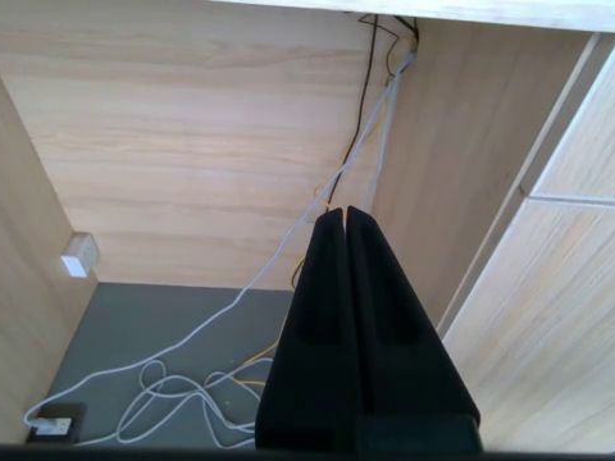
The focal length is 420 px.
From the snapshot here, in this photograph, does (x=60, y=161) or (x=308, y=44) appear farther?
(x=60, y=161)

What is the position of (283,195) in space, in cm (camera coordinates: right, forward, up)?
(-5.1, 95.1, 7.5)

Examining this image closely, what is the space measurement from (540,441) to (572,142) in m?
0.579

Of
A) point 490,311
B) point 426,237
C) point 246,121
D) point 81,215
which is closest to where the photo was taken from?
point 490,311

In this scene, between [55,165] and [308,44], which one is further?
[55,165]

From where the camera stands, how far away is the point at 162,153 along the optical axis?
0.889m

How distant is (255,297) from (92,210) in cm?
45.5

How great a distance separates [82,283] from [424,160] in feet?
3.021

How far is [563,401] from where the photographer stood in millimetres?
586

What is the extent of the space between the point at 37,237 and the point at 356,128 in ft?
2.300

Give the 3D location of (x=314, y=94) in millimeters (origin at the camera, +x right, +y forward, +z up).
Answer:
(13, 784, 245)

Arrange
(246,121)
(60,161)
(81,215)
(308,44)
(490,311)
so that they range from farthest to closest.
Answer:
(81,215)
(60,161)
(246,121)
(308,44)
(490,311)

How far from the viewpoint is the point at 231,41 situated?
73.0cm

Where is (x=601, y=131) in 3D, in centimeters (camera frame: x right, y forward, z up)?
(20.3, 29.6, 6.8)

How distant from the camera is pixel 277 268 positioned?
1.128 metres

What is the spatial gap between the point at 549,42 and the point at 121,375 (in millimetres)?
1060

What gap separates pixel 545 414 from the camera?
1.997 ft

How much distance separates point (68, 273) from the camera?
1.038 metres

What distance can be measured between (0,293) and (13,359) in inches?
5.84

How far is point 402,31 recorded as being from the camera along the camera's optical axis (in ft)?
2.235

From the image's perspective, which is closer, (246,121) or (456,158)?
(456,158)

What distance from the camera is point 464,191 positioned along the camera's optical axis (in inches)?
17.78

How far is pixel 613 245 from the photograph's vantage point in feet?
1.249
